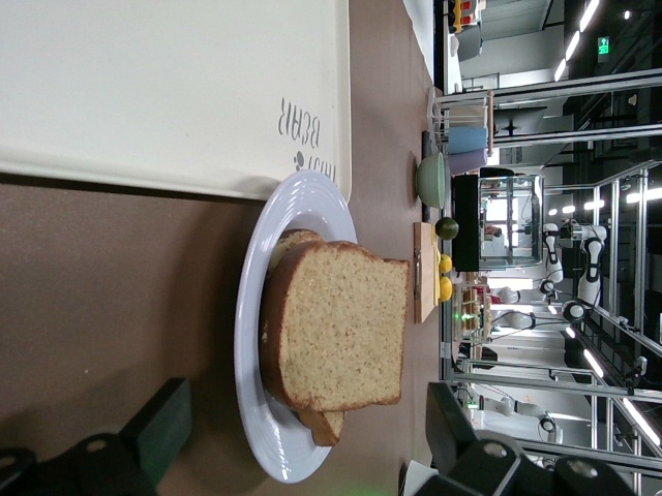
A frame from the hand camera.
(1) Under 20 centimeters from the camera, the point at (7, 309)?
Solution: yes
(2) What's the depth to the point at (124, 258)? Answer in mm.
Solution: approximately 176 millimeters
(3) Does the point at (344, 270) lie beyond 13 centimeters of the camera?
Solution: yes
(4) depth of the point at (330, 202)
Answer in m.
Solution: approximately 0.329 meters
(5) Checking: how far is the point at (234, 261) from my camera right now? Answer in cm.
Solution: approximately 25.5 centimeters
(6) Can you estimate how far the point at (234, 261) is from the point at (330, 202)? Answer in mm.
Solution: approximately 106 millimeters
